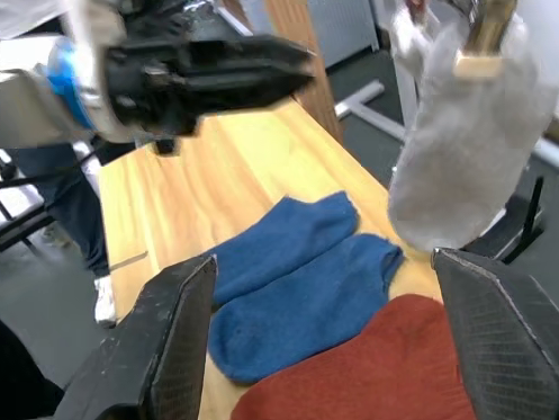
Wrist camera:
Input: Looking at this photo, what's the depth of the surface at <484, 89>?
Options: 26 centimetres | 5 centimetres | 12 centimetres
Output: 26 centimetres
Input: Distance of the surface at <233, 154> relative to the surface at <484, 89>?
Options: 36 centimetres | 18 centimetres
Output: 36 centimetres
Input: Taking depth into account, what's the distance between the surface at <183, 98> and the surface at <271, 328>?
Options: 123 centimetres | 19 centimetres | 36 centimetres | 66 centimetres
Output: 19 centimetres
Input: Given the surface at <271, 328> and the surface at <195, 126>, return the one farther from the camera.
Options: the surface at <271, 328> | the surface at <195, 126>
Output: the surface at <271, 328>
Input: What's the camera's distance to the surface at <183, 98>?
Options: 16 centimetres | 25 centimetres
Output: 25 centimetres
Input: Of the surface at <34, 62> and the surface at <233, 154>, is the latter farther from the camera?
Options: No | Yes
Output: Yes
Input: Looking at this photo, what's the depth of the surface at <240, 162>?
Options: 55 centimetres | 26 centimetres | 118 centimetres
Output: 55 centimetres
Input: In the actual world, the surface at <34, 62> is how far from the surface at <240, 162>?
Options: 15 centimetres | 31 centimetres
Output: 31 centimetres
